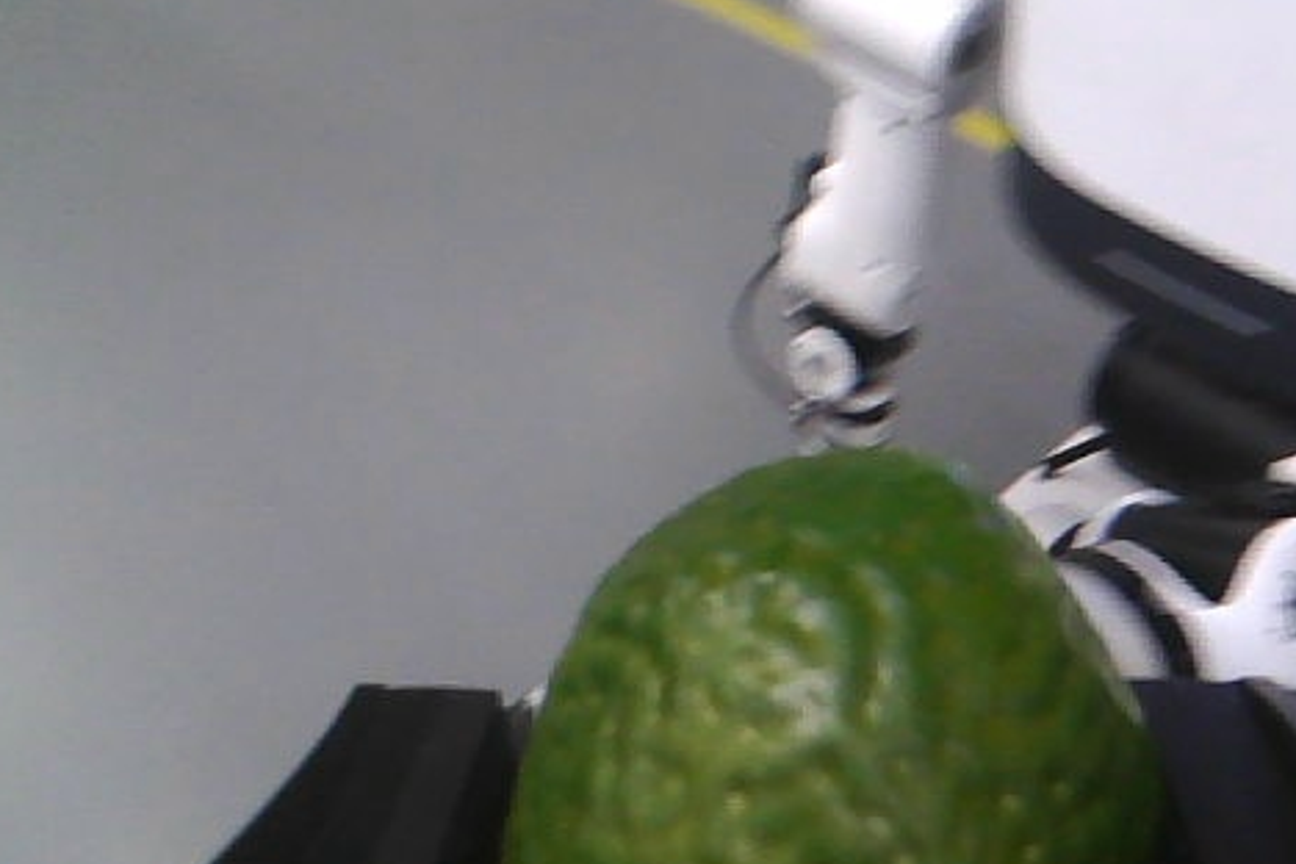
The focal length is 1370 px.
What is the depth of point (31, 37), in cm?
235.0
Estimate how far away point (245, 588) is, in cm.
150.5
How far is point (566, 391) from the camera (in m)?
1.791
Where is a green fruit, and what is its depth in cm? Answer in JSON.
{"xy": [832, 821], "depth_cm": 9.4}
